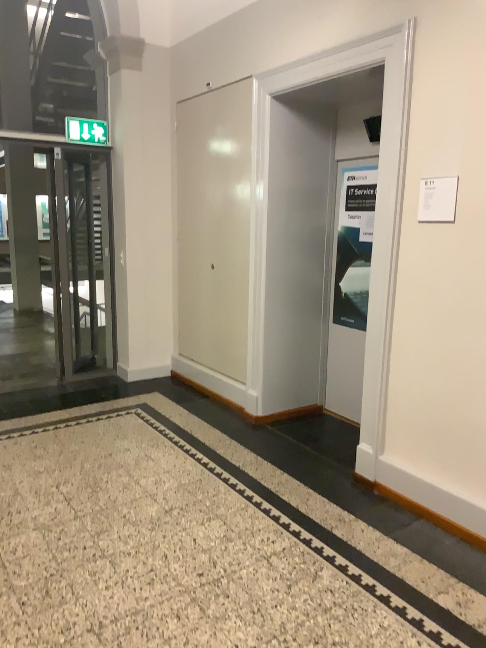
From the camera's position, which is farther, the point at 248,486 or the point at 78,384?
the point at 78,384

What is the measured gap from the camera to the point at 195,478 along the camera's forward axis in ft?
10.4

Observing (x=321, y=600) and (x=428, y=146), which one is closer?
(x=321, y=600)

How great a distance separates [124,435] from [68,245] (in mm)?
1983

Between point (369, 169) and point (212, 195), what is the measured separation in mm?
1298

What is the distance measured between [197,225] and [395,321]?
2.29m

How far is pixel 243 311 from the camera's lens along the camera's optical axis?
4094 mm

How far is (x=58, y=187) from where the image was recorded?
15.5 feet

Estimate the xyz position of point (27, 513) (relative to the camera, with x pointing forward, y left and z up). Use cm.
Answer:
(276, 110, -101)

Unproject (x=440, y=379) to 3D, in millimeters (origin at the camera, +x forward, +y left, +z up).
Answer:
(2727, -1006, -319)

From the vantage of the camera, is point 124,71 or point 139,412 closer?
point 139,412

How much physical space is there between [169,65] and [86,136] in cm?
99

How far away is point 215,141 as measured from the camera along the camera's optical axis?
4.30m

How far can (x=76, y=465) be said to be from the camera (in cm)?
330

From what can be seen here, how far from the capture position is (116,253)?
191 inches

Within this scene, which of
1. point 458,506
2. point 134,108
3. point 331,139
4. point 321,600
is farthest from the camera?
point 134,108

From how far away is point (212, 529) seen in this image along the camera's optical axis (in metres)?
2.67

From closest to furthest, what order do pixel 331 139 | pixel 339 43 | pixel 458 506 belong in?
pixel 458 506 < pixel 339 43 < pixel 331 139

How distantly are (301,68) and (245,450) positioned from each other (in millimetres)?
2463

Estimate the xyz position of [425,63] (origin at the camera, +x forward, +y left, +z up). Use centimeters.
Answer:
(264, -90, 125)

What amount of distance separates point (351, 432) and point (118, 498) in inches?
69.2

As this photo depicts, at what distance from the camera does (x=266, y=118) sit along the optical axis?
3.73 meters

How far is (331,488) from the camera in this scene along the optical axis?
121 inches
